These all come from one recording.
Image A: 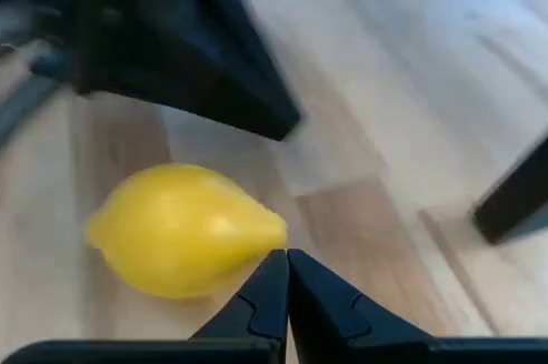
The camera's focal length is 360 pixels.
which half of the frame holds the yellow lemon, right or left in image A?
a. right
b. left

b

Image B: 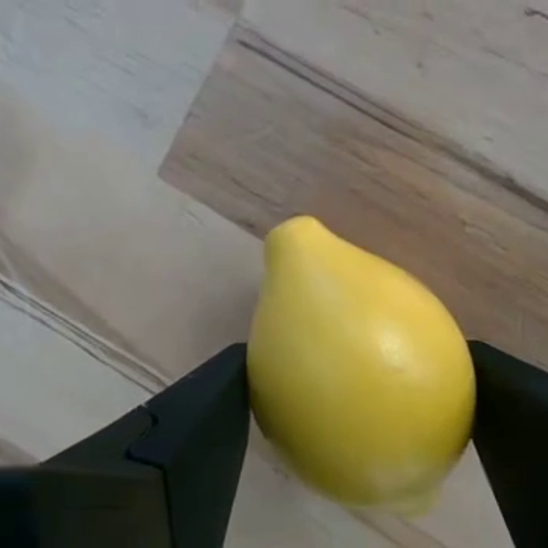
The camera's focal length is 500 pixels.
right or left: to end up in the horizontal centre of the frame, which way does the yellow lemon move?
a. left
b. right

a

